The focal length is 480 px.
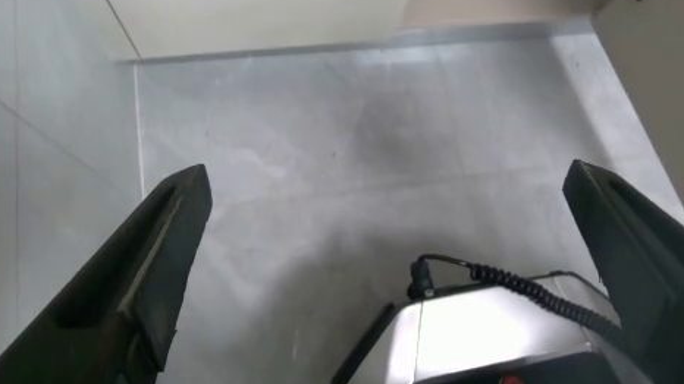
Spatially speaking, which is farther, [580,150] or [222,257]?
[580,150]

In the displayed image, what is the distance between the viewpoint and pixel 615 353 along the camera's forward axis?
22.03 inches

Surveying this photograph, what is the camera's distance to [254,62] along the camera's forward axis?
886 millimetres

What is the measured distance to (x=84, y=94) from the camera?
2.028 feet

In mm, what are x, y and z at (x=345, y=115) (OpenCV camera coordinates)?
(11, -143, 893)

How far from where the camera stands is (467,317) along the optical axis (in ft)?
1.836

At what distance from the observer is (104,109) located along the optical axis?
0.683 meters

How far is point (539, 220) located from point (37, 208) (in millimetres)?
798

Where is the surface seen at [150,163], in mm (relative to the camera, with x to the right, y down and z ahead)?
(-321, -49, 822)

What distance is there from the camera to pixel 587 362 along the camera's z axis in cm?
56.1

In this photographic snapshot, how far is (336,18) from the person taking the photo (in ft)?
2.399

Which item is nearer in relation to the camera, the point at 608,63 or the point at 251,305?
the point at 251,305

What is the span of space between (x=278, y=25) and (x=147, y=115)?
0.289 meters

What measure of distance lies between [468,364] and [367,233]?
13.16 inches

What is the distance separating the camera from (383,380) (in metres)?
0.538

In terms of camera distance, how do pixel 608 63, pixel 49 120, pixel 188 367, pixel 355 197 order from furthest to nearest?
1. pixel 608 63
2. pixel 355 197
3. pixel 188 367
4. pixel 49 120

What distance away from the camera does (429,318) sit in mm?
556

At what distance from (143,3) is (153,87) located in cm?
24.5

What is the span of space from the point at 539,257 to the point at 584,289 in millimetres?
305

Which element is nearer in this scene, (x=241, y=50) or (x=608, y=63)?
(x=241, y=50)

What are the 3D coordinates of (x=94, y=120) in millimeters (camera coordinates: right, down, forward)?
(-324, -94, 641)

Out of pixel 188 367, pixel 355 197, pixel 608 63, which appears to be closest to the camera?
pixel 188 367

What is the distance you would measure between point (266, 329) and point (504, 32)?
694 millimetres
